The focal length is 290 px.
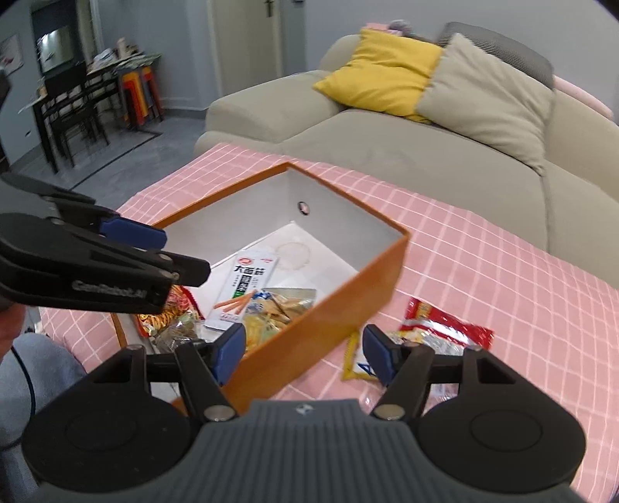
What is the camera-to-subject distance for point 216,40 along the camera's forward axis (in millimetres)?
1736

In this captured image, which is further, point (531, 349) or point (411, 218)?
point (411, 218)

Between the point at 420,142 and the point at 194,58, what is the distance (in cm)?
195.0

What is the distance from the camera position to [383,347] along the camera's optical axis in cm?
10.1

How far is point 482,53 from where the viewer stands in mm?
653

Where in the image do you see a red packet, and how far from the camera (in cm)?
[445,321], 31.2 cm

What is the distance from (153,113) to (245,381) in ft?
9.000

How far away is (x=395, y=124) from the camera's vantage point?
759mm

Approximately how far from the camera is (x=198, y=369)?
74mm

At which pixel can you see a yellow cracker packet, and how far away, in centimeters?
[282, 310], 28.6 centimeters

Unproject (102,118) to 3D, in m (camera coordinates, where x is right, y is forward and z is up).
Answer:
(-2.449, 2.535, 1.706)

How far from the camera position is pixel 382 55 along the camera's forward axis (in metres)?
0.828

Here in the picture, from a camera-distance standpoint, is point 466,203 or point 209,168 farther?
point 209,168

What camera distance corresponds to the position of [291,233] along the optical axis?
1.489 ft

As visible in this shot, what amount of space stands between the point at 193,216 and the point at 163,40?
8.094 ft

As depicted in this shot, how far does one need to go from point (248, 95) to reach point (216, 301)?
736mm

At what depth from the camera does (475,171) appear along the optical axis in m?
0.588

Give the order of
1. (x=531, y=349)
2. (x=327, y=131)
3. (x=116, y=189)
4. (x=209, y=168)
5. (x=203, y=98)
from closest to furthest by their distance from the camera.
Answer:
(x=531, y=349) → (x=209, y=168) → (x=327, y=131) → (x=116, y=189) → (x=203, y=98)

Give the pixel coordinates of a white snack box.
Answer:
(248, 286)

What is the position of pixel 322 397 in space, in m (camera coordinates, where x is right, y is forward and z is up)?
(0.018, 0.281, -0.144)
